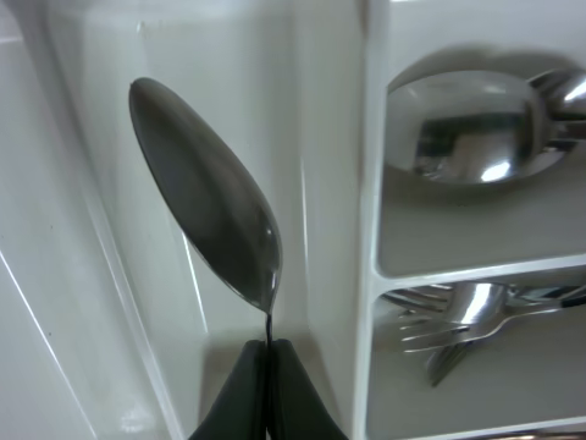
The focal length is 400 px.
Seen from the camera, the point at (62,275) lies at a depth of 0.18 metres.
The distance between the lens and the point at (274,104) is 0.14 metres.
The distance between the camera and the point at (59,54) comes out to 0.13 metres.
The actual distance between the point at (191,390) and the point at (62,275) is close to 0.10 metres.
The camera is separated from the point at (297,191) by 0.16 metres.
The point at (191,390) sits 0.22 metres from the camera.
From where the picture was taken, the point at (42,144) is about 0.14 metres away.
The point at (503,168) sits 0.16 metres from the camera.
